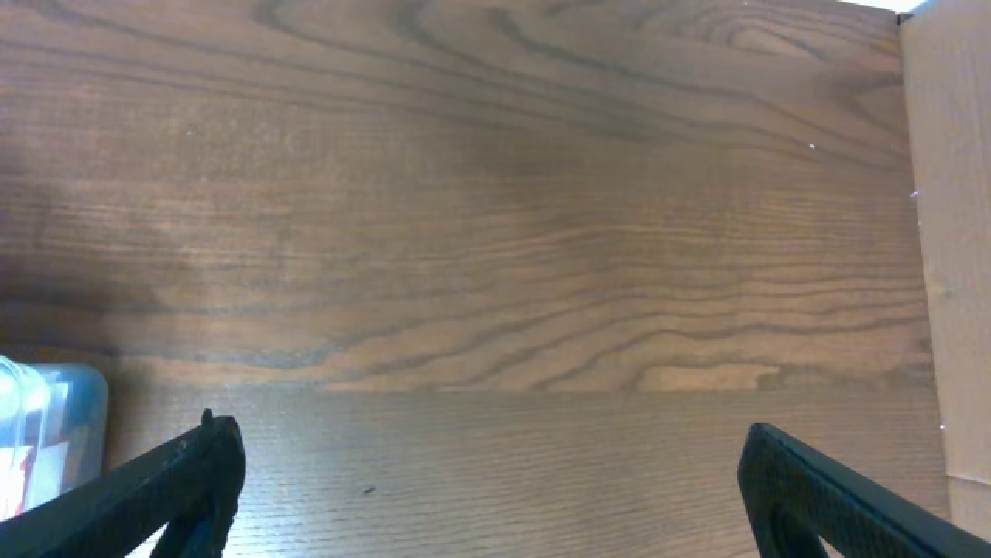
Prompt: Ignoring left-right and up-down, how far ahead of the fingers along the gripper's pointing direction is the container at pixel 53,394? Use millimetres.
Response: roughly 124 millimetres

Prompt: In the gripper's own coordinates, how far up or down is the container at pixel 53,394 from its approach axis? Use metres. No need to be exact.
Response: 0.08 metres down

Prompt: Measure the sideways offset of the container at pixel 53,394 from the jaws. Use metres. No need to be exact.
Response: 0.21 metres to the left

